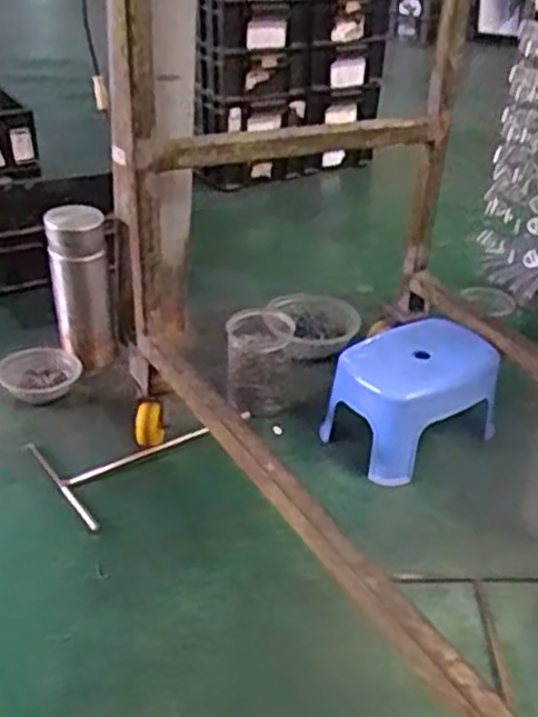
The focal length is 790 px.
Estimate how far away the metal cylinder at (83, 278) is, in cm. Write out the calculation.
Edge pixels: (73, 204), (87, 372)
Actual size ~ 25.9 cm
Apparent size = sqrt((87 - 73)**2 + (372 - 204)**2) = 169 px
Depth = focal length * actual size / apparent size = 790 * 25.9 / 169 = 121.1 cm
